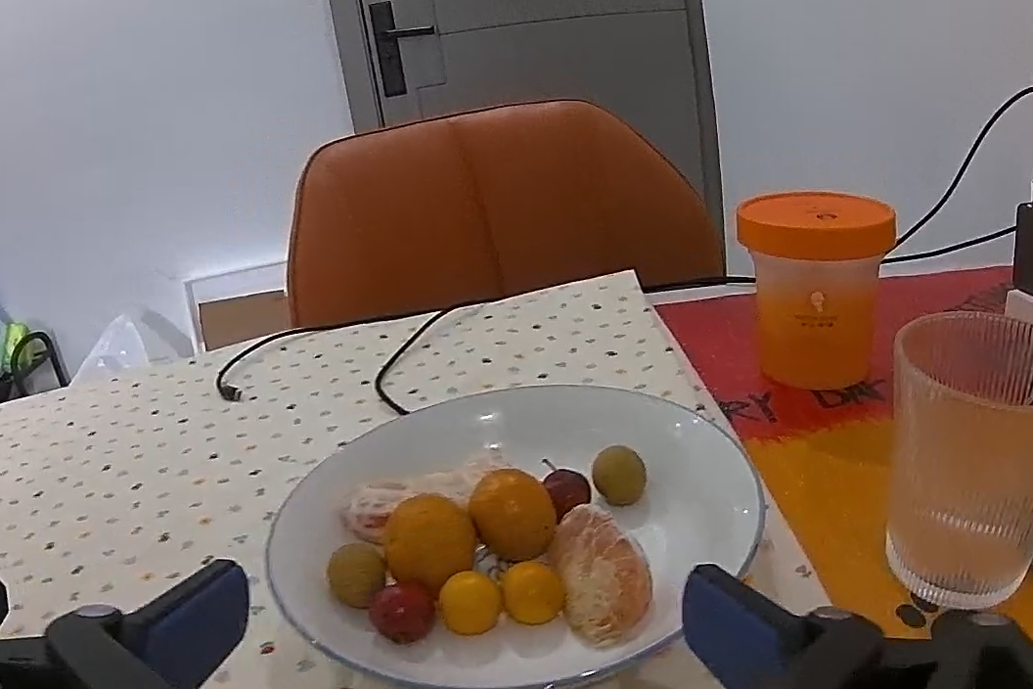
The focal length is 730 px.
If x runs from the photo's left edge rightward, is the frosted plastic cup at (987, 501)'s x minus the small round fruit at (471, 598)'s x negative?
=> no
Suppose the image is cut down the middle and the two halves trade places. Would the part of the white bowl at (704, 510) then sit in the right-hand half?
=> no
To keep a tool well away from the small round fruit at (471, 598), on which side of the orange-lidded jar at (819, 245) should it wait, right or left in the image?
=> right
